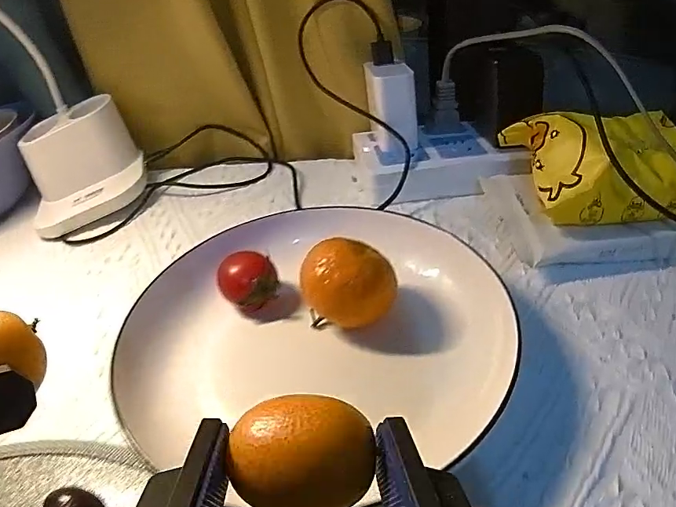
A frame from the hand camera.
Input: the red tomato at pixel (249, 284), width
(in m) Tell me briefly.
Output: Width-wise, the red tomato at pixel (249, 284) comes in at 0.029m.
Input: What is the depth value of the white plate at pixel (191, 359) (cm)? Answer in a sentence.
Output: The range from the camera to the white plate at pixel (191, 359) is 22.9cm.
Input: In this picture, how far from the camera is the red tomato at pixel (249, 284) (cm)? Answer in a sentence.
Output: The estimated depth of the red tomato at pixel (249, 284) from the camera is 23.5cm.
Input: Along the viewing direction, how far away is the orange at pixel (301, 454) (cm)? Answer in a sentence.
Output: From where the picture was taken, the orange at pixel (301, 454) is about 10.4cm away.
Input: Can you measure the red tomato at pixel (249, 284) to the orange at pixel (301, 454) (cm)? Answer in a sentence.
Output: The segment joining the red tomato at pixel (249, 284) and the orange at pixel (301, 454) has a length of 14.1cm.
